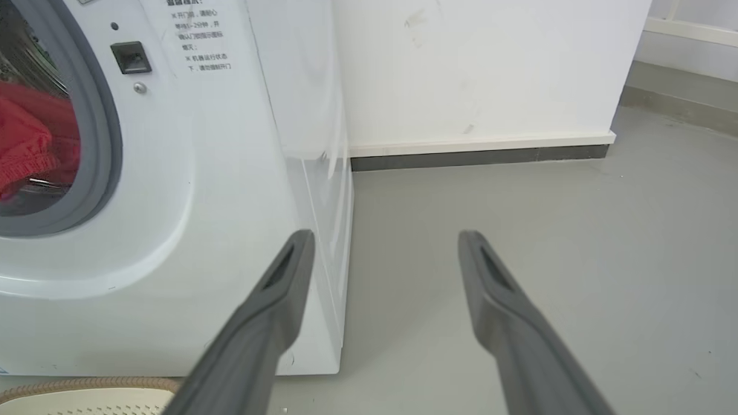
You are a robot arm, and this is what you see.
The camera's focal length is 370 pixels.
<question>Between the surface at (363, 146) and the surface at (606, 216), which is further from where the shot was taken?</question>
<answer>the surface at (363, 146)</answer>
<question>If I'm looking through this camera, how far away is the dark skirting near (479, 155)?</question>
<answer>975mm</answer>
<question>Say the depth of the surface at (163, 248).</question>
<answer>385mm</answer>
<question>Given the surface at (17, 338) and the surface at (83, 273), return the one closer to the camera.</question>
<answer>the surface at (83, 273)</answer>
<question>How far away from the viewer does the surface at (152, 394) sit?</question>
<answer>426mm</answer>
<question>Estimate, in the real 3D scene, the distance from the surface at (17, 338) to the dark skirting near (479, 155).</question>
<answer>972mm</answer>
